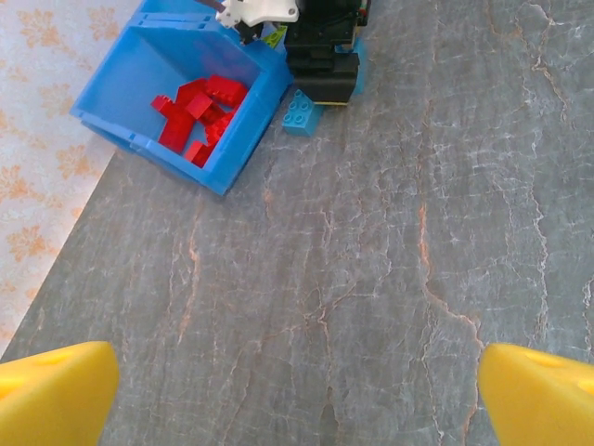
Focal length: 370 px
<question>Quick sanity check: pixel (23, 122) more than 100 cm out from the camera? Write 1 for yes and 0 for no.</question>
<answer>0</answer>
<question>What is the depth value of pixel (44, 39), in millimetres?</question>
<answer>517 mm</answer>
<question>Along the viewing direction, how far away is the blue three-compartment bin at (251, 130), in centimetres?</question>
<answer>41.3 cm</answer>
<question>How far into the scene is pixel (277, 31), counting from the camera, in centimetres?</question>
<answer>48.1 cm</answer>
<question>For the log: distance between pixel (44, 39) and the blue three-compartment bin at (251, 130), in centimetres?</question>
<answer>36.2 cm</answer>
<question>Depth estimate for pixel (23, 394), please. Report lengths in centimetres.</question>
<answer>6.5 cm</answer>
